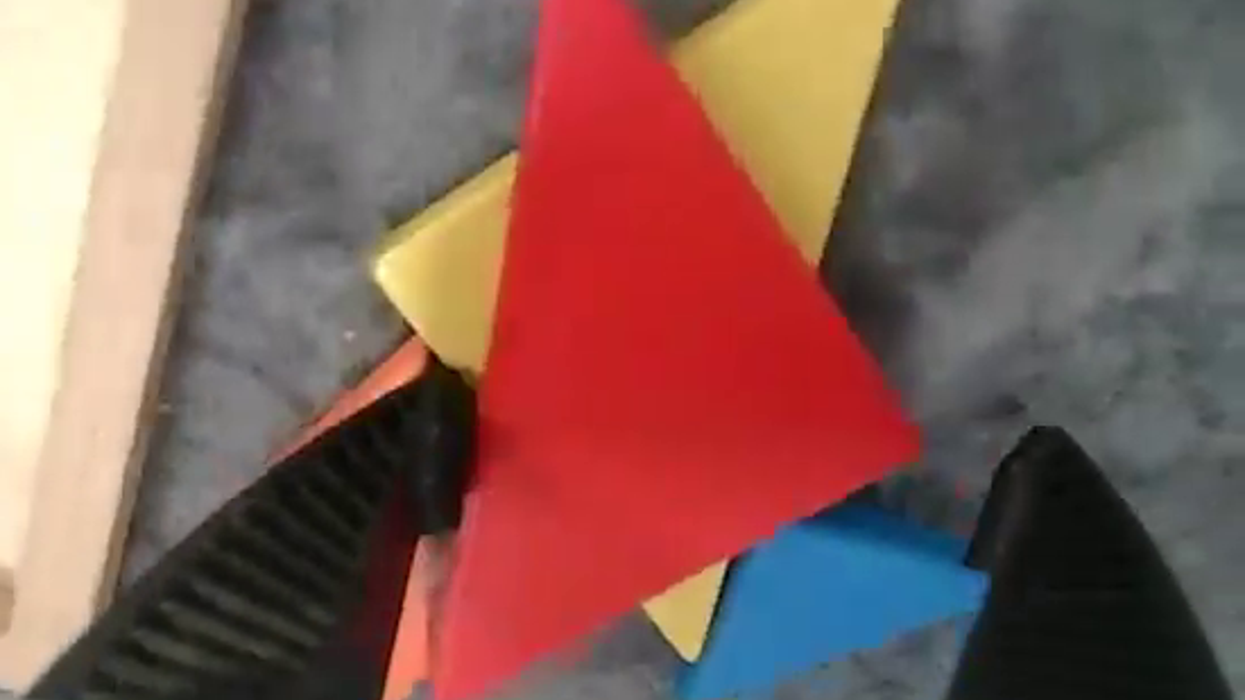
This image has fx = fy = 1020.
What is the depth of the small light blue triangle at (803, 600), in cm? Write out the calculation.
Real size ~ 3.4 cm
Edge pixels: (707, 640), (957, 539)
Apparent size = sqrt((957 - 707)**2 + (640 - 539)**2) = 270 px
Distance from the camera = focal length * real size / apparent size = 1020 * 3.4 / 270 = 12.8 cm
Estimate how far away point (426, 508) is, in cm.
11.4
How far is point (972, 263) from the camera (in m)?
0.121
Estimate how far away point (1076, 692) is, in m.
0.080
